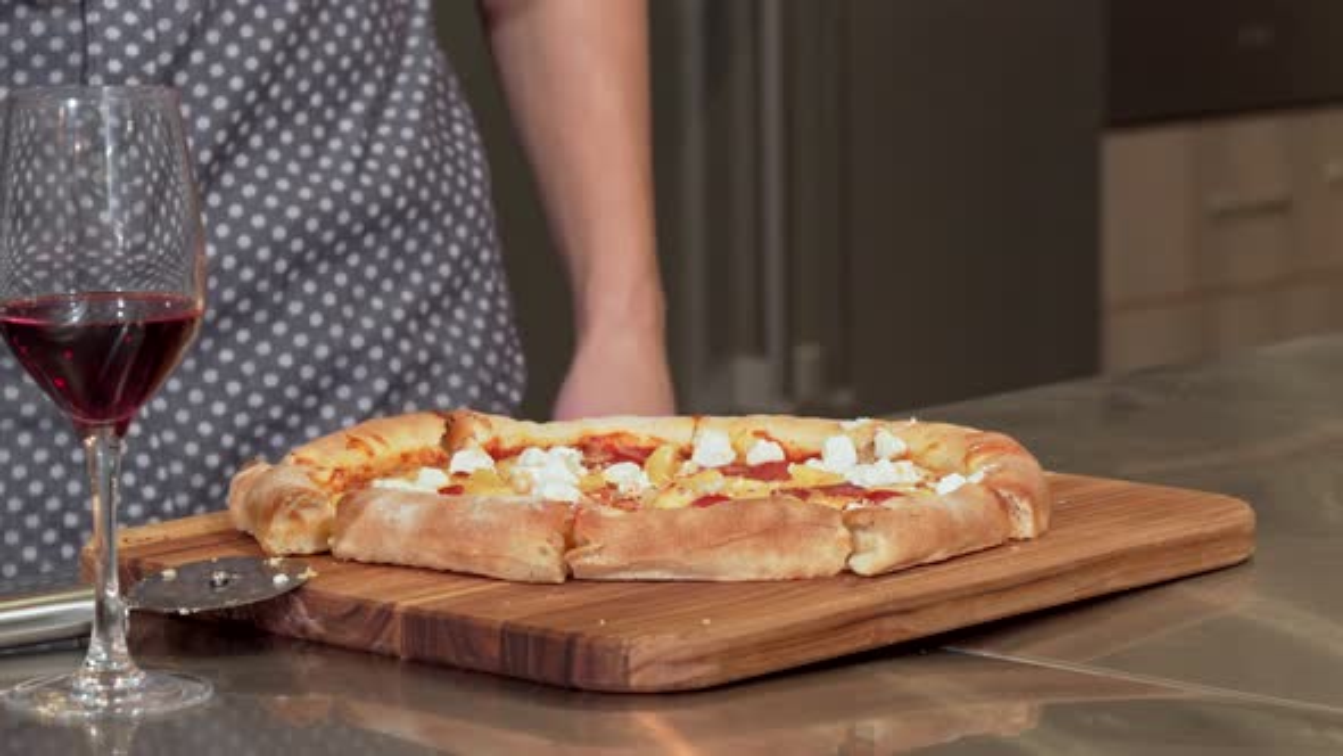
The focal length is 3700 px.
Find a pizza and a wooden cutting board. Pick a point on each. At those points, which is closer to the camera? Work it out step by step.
Pizza: pixel (645, 492), depth ≈ 145.3 cm
Wooden cutting board: pixel (722, 613), depth ≈ 130.9 cm
Compare the depths: 130.9 < 145.3
Closer to the camera: wooden cutting board
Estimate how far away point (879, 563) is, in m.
1.357
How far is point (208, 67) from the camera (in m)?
1.847
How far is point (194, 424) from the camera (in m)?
1.838
